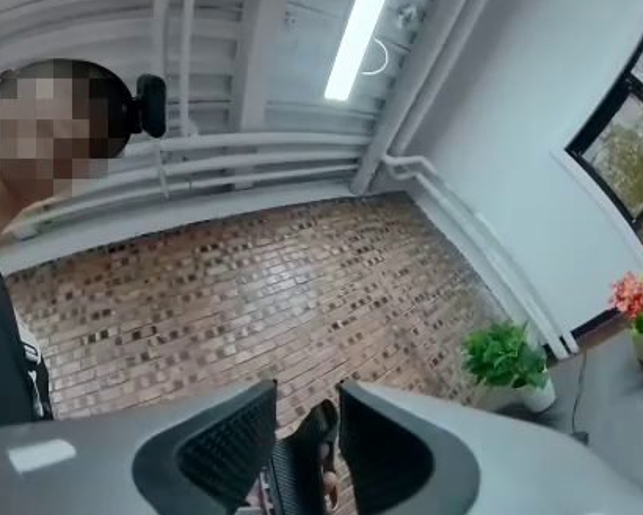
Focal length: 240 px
(1) Quick one: depth of the spot at pixel [395, 236]?
A. 2.18 m B. 1.55 m
Solution: A
(2) Find the distance between the spot at pixel [281, 93] and the camera.
A. 1.01 m B. 1.67 m
Solution: B
(3) please estimate depth for the spot at pixel [458, 252]
A. 3.77 m B. 5.95 m C. 2.39 m D. 9.39 m
Solution: C
(4) I want to know how far the spot at pixel [167, 288] is from the camera.
A. 2.20 m B. 0.69 m C. 1.23 m D. 0.39 m
Solution: C
(5) Verify: the spot at pixel [270, 360] has smaller depth from the camera than the spot at pixel [421, 90].
A. Yes B. No
Solution: A
